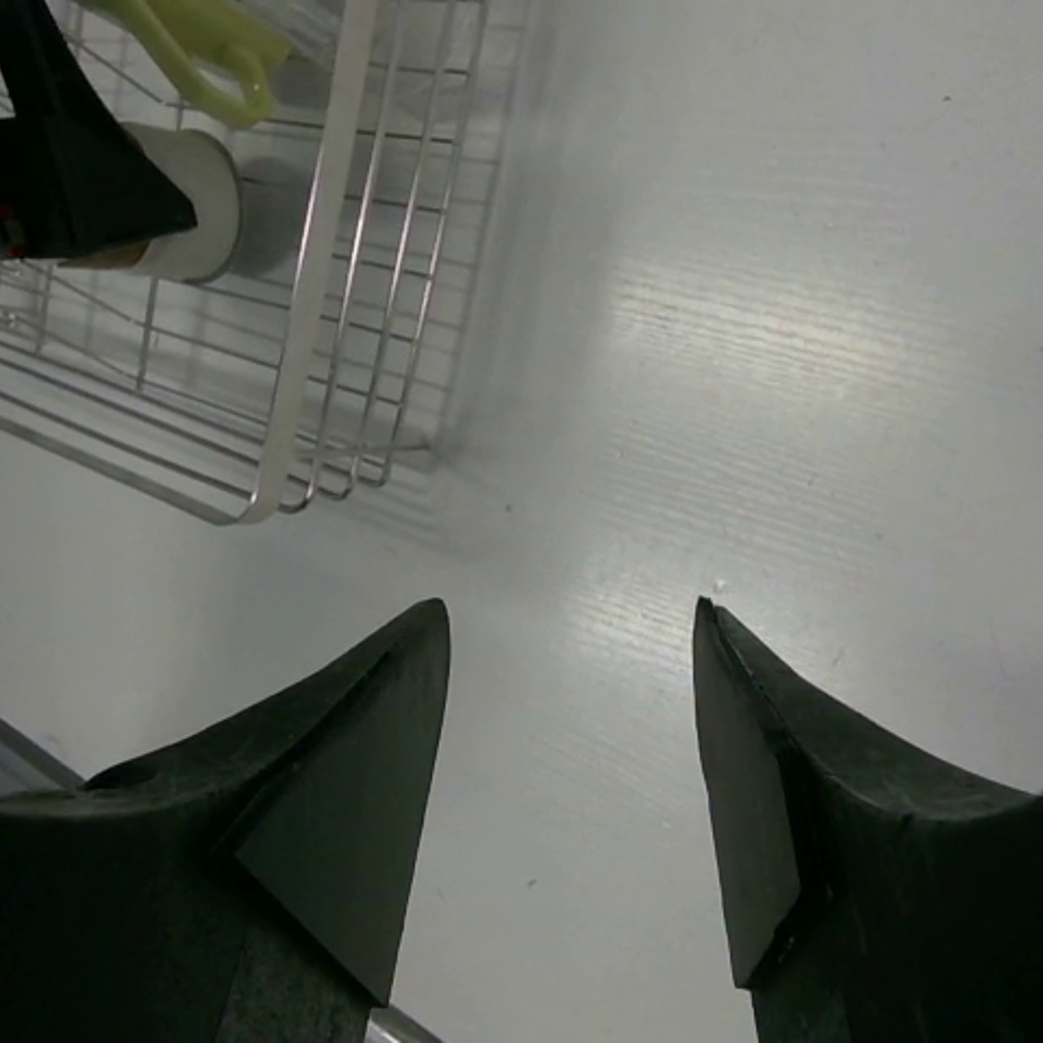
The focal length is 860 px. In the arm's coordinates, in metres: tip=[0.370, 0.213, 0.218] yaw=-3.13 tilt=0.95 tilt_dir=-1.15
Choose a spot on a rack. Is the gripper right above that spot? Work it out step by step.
Rack: pixel (342, 183)
Going straight down, the gripper lands at: (851, 550)
Error right in the image ≈ -0.158 m
Error up in the image ≈ 0.135 m
Image right, in the arm's axes = (cos(yaw), sin(yaw)) = (cos(-3.13), sin(-3.13)) = (-1.000, -0.012)
Image up, in the arm's axes = (-sin(yaw), cos(yaw)) = (0.012, -1.000)
Move = error right · image right + error up · image up = -0.158 · (-1.000, -0.012) + 0.135 · (0.012, -1.000) = (0.160, -0.133) m
Target = tip + move = (0.370, 0.213) + (0.160, -0.133) = (0.530, 0.080) m
Distance to move = √(0.160² + (-0.133)²) = 0.208 m
Lined up (within 0.02 m)? 0.208 ≥ 0.02, so no
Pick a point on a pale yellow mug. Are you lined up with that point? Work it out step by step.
Pale yellow mug: pixel (185, 33)
Going straight down, the gripper lands at: (851, 550)
Error right in the image ≈ -0.274 m
Error up in the image ≈ 0.229 m
Image right, in the arm's axes = (cos(yaw), sin(yaw)) = (cos(-3.13), sin(-3.13)) = (-1.000, -0.012)
Image up, in the arm's axes = (-sin(yaw), cos(yaw)) = (0.012, -1.000)
Move = error right · image right + error up · image up = -0.274 · (-1.000, -0.012) + 0.229 · (0.012, -1.000) = (0.277, -0.226) m
Target = tip + move = (0.370, 0.213) + (0.277, -0.226) = (0.647, -0.013) m
Distance to move = √(0.277² + (-0.226)²) = 0.357 m
Lined up (within 0.02 m)? 0.357 ≥ 0.02, so no
